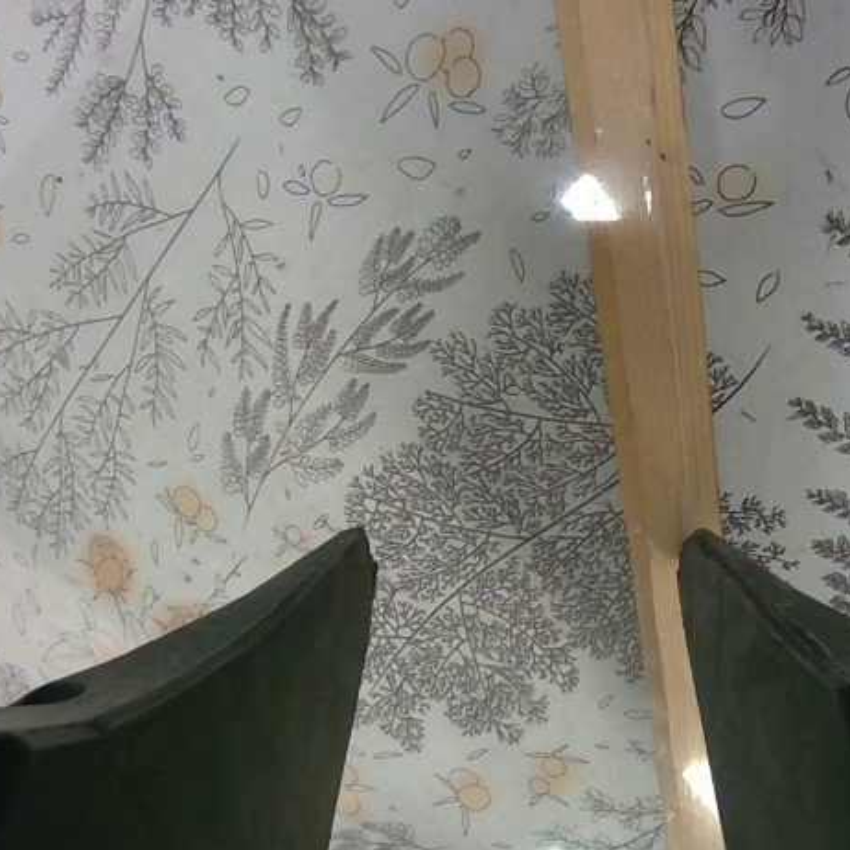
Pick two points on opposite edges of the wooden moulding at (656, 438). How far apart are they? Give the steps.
Actual size ~ 2.1 cm
Edge pixels: (616, 443), (713, 431)
Apparent size = sqrt((713 - 616)**2 + (443 - 431)**2) = 98 px
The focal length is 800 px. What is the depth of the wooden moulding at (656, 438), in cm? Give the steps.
Depth = focal length * actual size / apparent size = 800 * 2.1 / 98 = 17.1 cm
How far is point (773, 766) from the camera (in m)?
0.092
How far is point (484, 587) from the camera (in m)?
0.208
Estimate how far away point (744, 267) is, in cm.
16.2
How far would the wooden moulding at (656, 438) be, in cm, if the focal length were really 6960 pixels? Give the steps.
Depth = focal length * actual size / apparent size = 6960 * 2.1 / 98 = 149.1 cm
